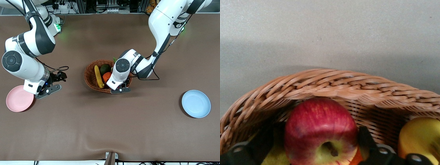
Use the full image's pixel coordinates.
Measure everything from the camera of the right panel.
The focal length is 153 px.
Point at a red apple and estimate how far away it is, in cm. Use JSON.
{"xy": [320, 135], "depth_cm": 12.3}
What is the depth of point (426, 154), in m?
0.13
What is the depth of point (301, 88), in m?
0.12
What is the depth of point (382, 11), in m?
0.17
